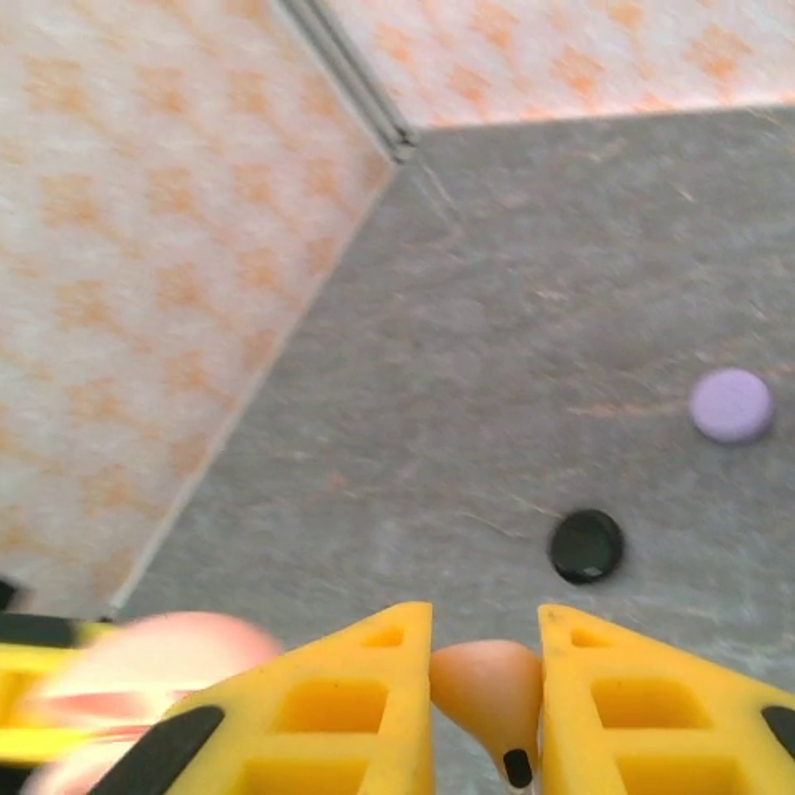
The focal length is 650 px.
2.2 centimetres of clearance, enough for the black disc at 588,539? Yes or no?
No
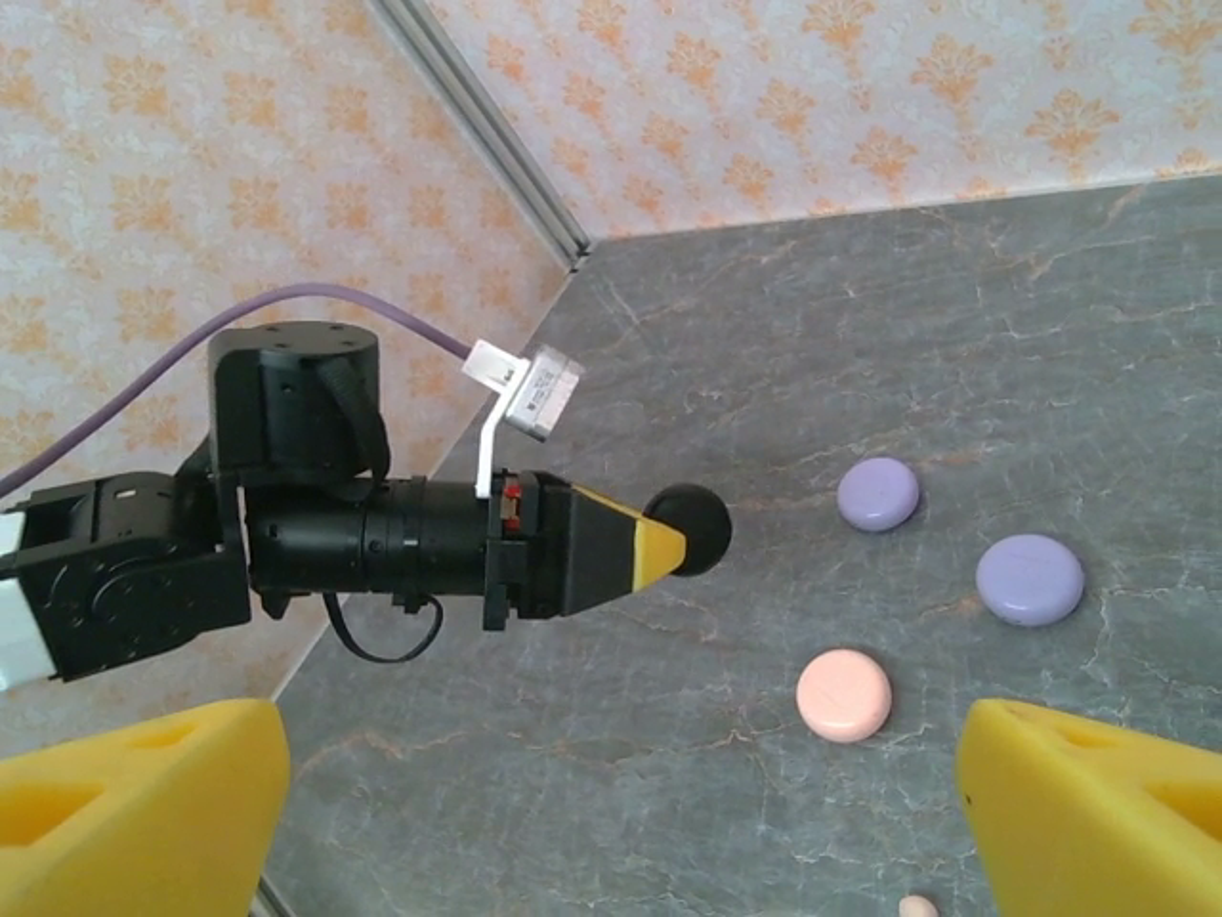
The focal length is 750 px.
9 centimetres of clearance, enough for the pink disc at 842,686? Yes or no?
Yes
